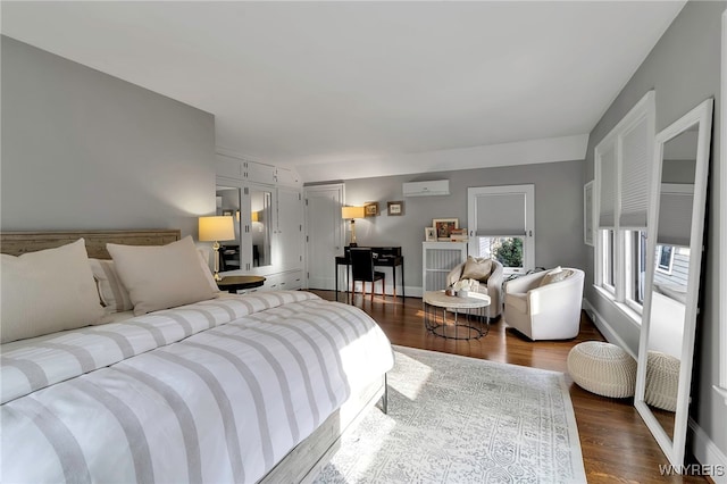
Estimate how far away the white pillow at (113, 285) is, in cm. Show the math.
Opposite edges: (100, 259), (120, 312)
Physical size ≈ 35.7 cm
Size in pixels = √((120 − 100)² + (312 − 259)²) = 57 px
Focal length ≈ 330 px
Depth = focal length × physical size ÷ size in pixels = 330 × 35.7 ÷ 57 = 206.7 cm
